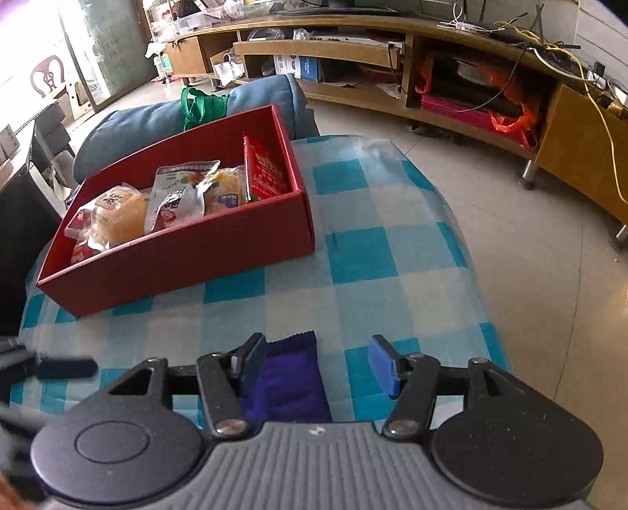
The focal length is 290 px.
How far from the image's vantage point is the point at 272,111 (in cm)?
29.9

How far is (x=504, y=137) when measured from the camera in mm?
594

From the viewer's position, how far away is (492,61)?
495 millimetres

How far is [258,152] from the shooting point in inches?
11.17

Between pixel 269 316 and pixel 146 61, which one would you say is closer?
pixel 269 316

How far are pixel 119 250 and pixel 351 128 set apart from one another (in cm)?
87.3

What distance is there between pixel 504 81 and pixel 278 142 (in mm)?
639

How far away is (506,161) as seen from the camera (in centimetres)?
74.9

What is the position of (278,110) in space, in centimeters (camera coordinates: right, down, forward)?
(-4.4, -18.3, 29.1)

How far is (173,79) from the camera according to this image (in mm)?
1692

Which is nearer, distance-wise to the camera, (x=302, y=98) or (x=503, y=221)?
(x=302, y=98)

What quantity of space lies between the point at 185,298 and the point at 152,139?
24.9cm

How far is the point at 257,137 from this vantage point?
325 millimetres

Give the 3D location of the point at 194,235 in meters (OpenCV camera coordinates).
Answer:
(-0.091, -0.028, 0.204)

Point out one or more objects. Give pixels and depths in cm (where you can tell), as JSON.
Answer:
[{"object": "big glass door", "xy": [98, 51]}, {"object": "soft blue sofa", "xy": [165, 118], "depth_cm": 34.5}, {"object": "shiny pale tiled floor", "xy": [530, 243], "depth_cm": 57.6}]

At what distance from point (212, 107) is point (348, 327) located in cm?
37.5

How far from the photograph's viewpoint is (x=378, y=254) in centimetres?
25.1
